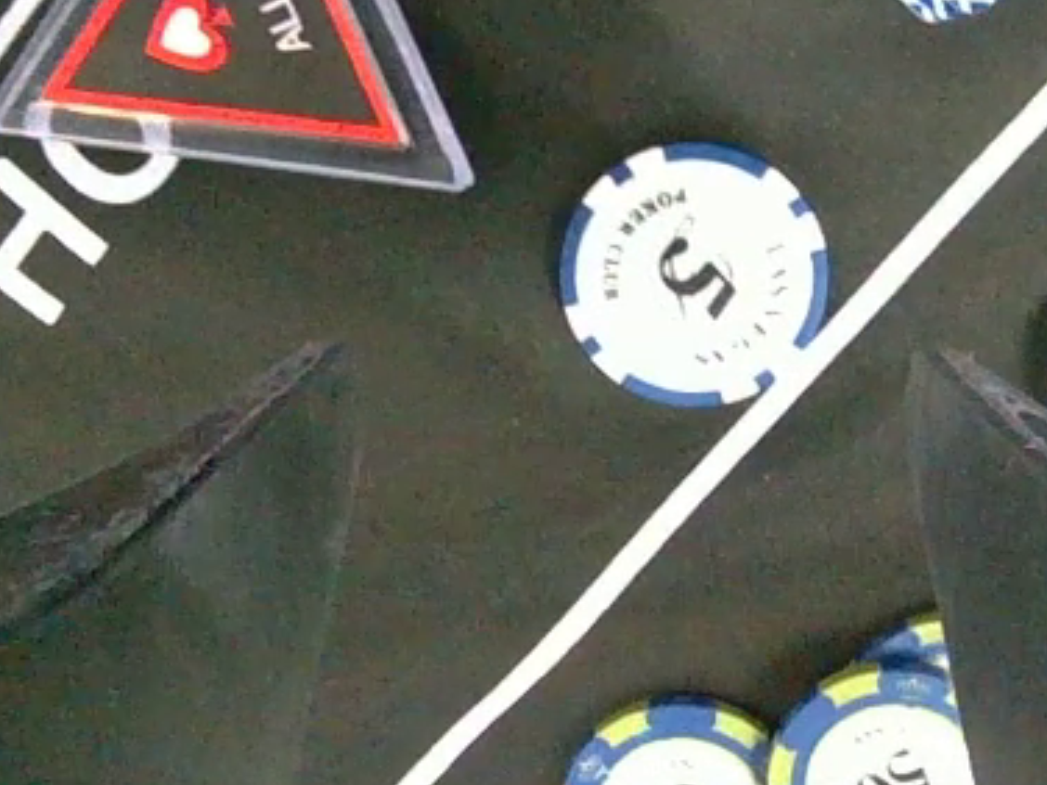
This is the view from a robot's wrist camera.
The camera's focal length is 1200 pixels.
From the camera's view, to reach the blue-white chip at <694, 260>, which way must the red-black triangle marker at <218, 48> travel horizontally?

right

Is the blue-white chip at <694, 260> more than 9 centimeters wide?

no

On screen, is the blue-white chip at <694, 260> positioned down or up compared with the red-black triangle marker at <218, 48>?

down

